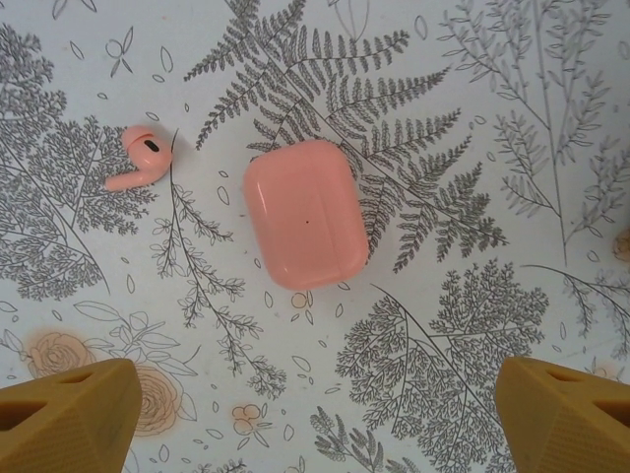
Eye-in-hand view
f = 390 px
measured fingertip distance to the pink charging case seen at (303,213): 0.074 metres
